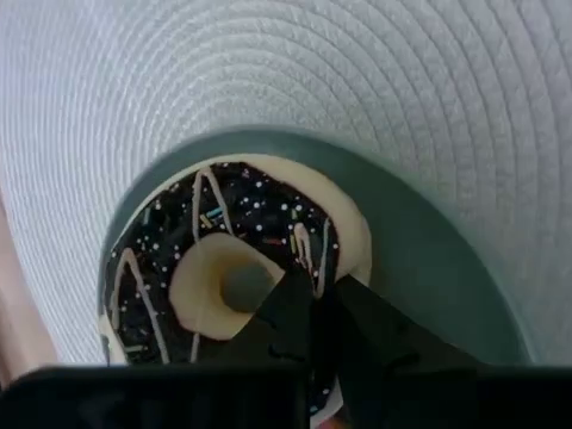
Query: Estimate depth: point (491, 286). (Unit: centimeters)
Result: 12.2 cm, roughly.
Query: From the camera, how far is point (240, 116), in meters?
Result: It's about 0.157 m away.
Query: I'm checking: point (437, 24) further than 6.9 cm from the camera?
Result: yes
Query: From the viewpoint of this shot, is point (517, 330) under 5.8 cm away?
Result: no
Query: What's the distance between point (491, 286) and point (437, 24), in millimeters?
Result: My estimate is 84 mm.
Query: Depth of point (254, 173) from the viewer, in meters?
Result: Looks like 0.110 m.
